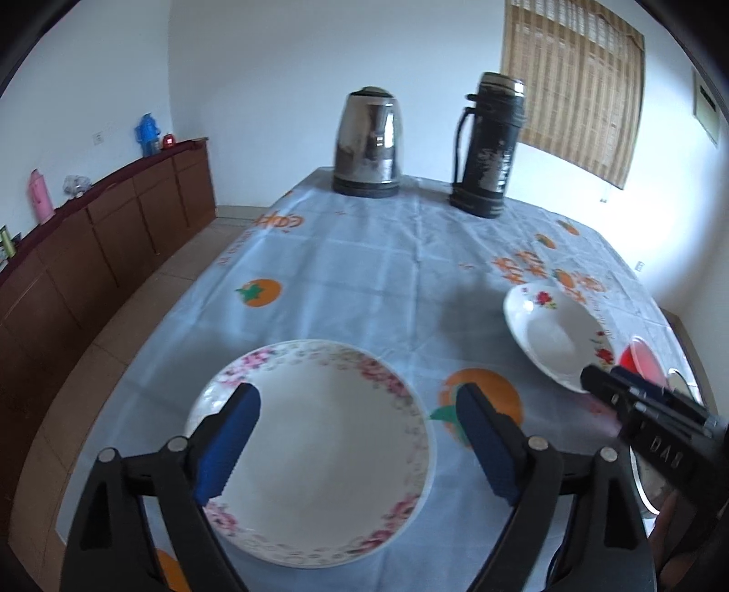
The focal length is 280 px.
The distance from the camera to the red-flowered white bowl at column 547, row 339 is 0.29 m.
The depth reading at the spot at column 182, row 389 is 0.22 m.
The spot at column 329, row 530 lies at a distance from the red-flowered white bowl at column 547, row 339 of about 0.32 m.
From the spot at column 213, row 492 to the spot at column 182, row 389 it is 0.21 m.
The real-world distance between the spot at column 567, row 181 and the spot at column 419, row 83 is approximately 1.21 m.
